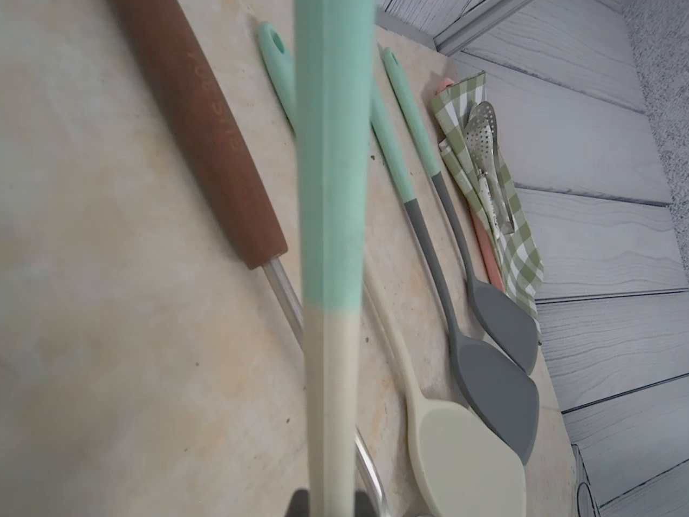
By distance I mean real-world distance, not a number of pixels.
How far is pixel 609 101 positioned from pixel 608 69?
0.038m

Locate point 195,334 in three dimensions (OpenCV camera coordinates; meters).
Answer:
(-0.053, 0.026, 0.124)

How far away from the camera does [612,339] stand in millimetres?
634

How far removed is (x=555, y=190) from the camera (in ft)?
2.026

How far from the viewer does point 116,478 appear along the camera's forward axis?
0.300 feet

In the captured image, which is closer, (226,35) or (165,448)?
(165,448)

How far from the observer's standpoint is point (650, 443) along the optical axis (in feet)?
2.131

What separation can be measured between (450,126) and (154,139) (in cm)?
36.6

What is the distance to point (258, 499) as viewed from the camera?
125 millimetres

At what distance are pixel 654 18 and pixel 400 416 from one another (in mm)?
606

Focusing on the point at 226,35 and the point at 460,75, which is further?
the point at 460,75

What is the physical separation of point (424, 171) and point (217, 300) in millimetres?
287

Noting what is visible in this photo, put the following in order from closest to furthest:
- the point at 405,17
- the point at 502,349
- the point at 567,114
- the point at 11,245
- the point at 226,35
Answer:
the point at 11,245 < the point at 226,35 < the point at 502,349 < the point at 405,17 < the point at 567,114

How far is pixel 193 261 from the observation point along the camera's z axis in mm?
132

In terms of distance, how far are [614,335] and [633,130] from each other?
30.0cm

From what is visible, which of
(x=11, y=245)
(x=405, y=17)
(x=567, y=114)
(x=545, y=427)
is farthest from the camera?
(x=567, y=114)

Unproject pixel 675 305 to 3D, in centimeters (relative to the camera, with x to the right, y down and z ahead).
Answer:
(50.5, 7.0, 58.9)

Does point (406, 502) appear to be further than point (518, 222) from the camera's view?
No

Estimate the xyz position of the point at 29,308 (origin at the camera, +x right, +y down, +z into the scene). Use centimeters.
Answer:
(-8.2, 1.2, 8.8)

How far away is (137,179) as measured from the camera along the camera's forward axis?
0.402 ft

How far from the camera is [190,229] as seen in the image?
0.442ft

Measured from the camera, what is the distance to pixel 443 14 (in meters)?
0.484

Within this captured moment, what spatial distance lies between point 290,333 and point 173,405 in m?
0.062
